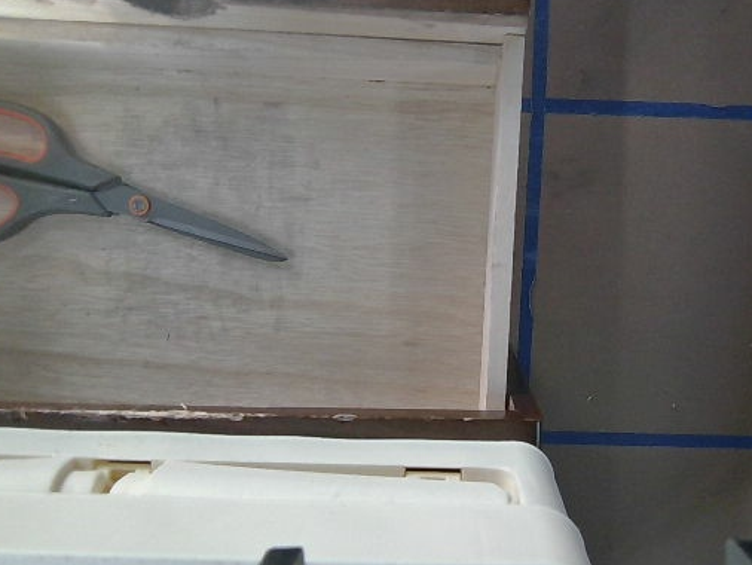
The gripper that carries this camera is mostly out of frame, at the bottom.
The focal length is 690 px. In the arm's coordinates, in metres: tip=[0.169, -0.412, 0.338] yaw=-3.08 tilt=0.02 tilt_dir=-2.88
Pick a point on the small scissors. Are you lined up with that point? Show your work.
Small scissors: at (34, 177)
Spot straight below the gripper: (484, 415)
Offset right in the picture ≈ -0.225 m
Offset up in the picture ≈ 0.111 m
Picture right, in the arm's axes = (cos(yaw), sin(yaw)) = (cos(-3.08), sin(-3.08)) = (-0.998, -0.062)
Picture up, in the arm's axes = (-sin(yaw), cos(yaw)) = (0.062, -0.998)
Move = offset right × picture right + offset up × picture up = -0.225 × (-0.998, -0.062) + 0.111 × (0.062, -0.998) = (0.231, -0.097) m
New position = tip + move = (0.169, -0.412) + (0.231, -0.097) = (0.400, -0.509) m
Distance to move = √(0.231² + (-0.097)²) = 0.251 m
Lined up (within 0.02 m)? 0.251 ≥ 0.02, so no
